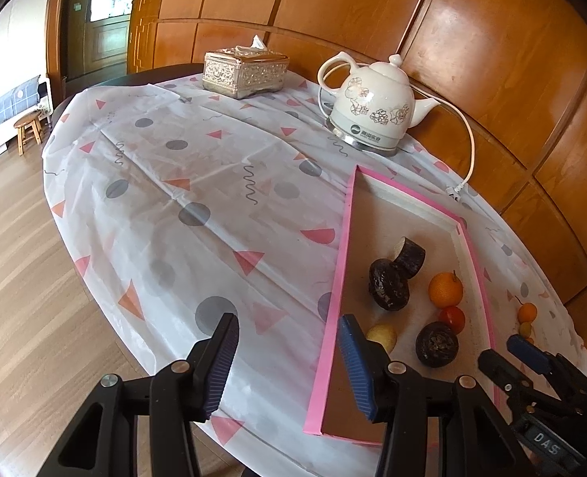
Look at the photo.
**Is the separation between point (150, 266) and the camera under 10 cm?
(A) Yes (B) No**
B

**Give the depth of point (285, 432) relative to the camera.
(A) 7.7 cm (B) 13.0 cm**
B

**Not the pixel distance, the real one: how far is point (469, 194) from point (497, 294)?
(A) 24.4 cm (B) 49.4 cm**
A

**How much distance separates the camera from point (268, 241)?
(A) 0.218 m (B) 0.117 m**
A

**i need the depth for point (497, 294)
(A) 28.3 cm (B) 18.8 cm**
A

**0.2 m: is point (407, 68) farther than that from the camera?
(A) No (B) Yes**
B

